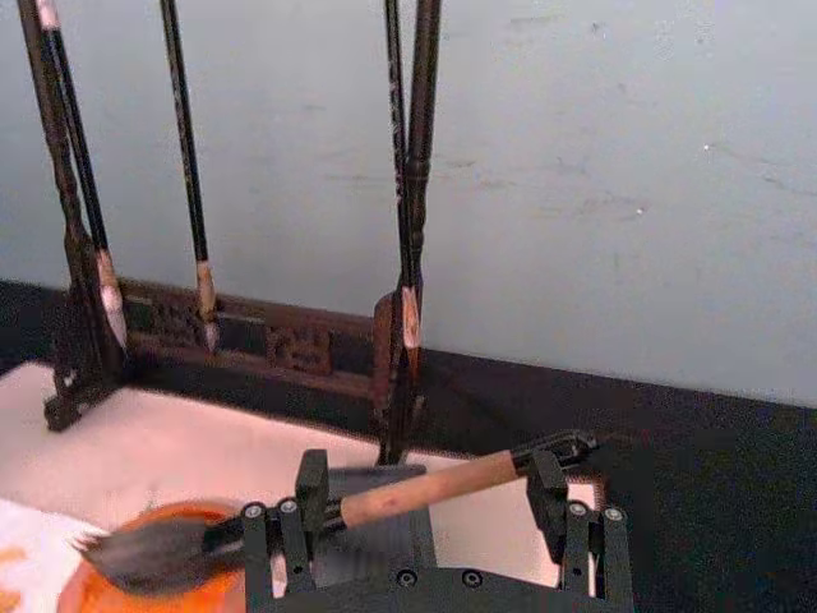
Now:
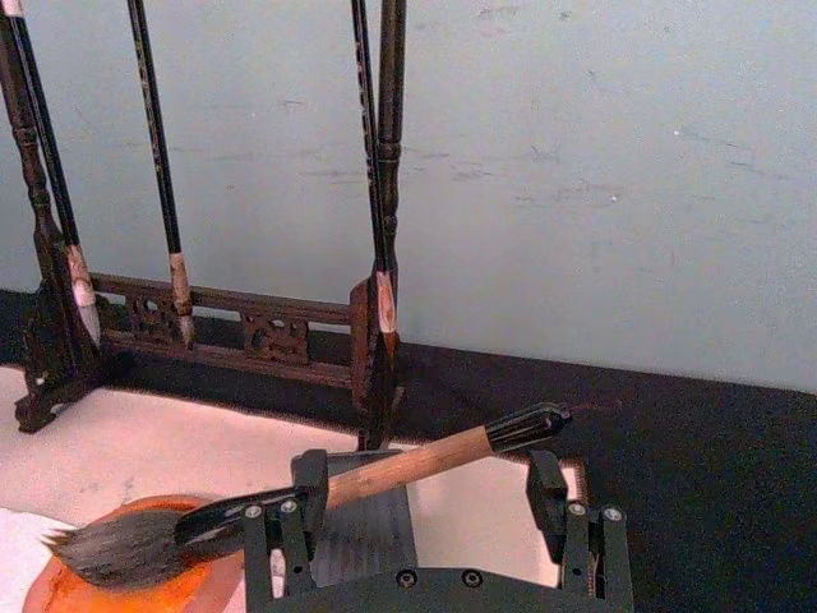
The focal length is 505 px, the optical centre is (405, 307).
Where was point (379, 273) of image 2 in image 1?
[405, 289]
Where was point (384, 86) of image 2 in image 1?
[416, 105]
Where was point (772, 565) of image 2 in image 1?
[796, 592]
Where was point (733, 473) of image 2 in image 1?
[755, 494]
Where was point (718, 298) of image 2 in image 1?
[743, 313]
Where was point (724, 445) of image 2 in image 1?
[746, 464]
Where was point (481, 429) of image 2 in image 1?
[507, 454]
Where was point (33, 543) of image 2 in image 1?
[64, 545]
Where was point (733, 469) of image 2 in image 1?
[755, 490]
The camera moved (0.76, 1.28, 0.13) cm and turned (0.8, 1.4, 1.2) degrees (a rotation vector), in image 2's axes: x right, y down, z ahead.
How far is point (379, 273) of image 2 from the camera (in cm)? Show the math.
In image 1: (405, 289)
Lens distortion: small
Corrected for the turn = (405, 289) rotated by (-0.8, -1.4, -1.2) degrees = (392, 296)
Shift in y = 296 - 273 = 23 px
Pixels from centre = 296 - 307 = -11 px
Depth = (focal length * move down - pixels from centre * move ahead) / shift = (505 * 1.28 - (-11) * 0.13) / 23 = (646.4 - (-1.43)) / 23 = 647.83 / 23 = 28.2 cm
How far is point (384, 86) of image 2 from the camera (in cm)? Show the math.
In image 1: (416, 105)
Lens distortion: small
Corrected for the turn = (416, 105) rotated by (-0.8, -1.4, -1.2) degrees = (399, 113)
Shift in y = 113 - 86 = 27 px
Pixels from centre = 113 - 307 = -194 px
Depth = (focal length * move down - pixels from centre * move ahead) / shift = (505 * 1.28 - (-194) * 0.13) / 27 = (646.4 - (-25.22)) / 27 = 671.62 / 27 = 24.9 cm
